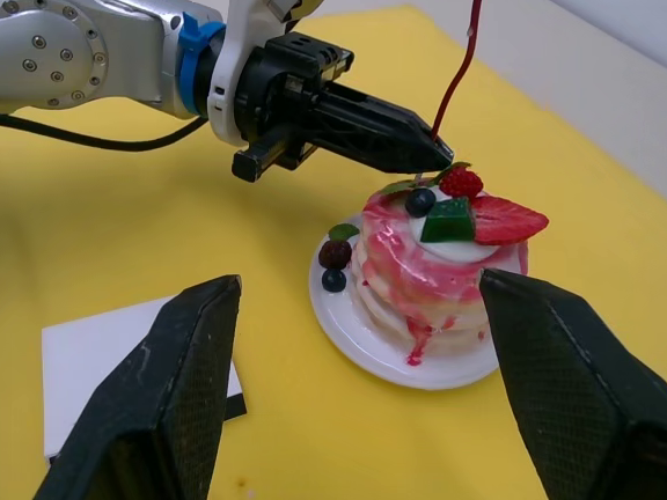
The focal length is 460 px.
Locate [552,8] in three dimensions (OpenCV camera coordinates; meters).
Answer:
(0.318, -0.350, 0.641)

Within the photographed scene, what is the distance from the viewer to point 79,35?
20.8 cm

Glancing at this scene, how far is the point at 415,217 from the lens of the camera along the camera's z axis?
8.49 inches

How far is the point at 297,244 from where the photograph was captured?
29.1 cm

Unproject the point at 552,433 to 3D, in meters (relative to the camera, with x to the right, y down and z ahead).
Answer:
(0.036, 0.030, 0.075)

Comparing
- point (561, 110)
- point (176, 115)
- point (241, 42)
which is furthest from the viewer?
point (561, 110)

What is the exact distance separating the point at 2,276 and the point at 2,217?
1.93 inches

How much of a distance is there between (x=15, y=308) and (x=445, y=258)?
0.23 metres

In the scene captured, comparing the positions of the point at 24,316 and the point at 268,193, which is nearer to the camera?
the point at 24,316

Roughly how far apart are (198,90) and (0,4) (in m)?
0.09

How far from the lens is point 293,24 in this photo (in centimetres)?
23.7

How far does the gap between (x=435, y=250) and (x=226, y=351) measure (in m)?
0.14

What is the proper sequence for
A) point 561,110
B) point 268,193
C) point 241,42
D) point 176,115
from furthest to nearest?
point 561,110, point 268,193, point 176,115, point 241,42

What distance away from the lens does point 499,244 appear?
20.6 centimetres

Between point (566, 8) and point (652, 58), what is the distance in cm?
14.7

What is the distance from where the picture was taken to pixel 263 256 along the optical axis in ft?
0.93

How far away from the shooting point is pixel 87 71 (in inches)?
8.63

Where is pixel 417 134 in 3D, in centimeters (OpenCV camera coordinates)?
(4.1, -5.6, 21.8)

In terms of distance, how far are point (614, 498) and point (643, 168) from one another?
44.3 cm

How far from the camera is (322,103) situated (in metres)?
0.22

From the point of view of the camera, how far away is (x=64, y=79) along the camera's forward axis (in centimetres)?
21.6

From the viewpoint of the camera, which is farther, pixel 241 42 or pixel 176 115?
pixel 176 115
